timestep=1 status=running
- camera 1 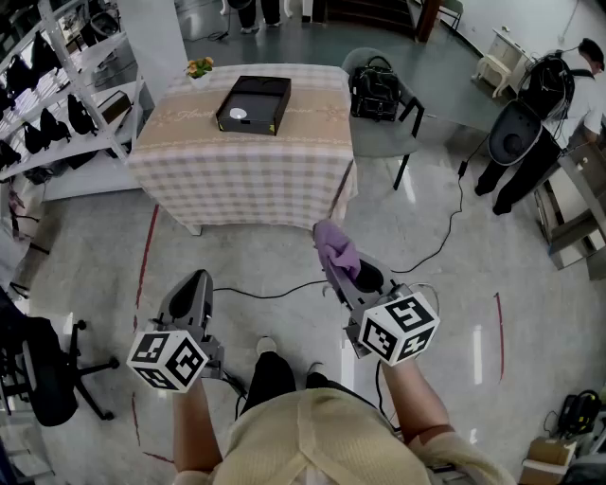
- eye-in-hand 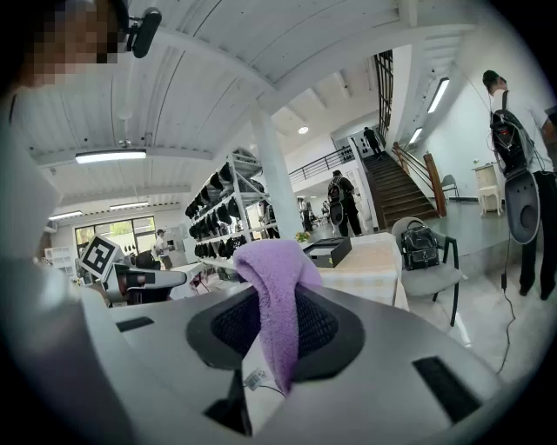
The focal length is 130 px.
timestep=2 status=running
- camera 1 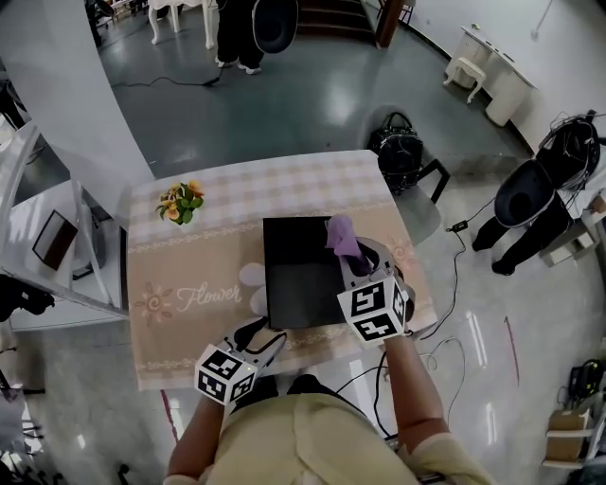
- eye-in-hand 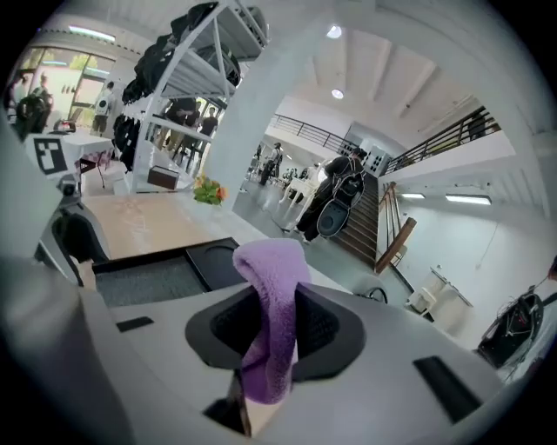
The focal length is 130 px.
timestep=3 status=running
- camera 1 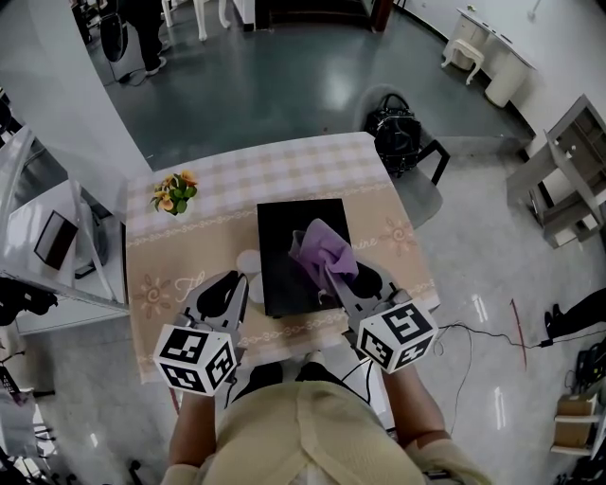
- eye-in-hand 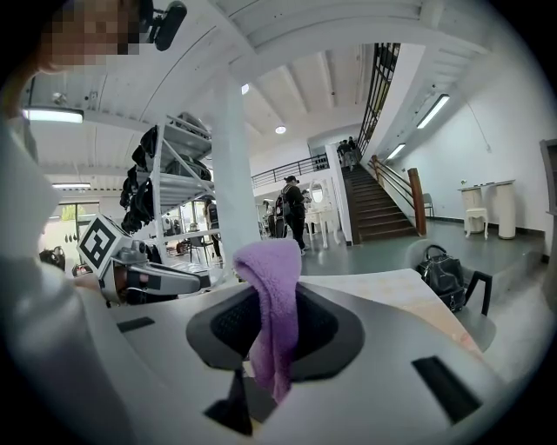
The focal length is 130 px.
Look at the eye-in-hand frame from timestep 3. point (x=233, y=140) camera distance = 0.94 m
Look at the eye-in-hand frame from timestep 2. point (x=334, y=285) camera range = 0.43 m
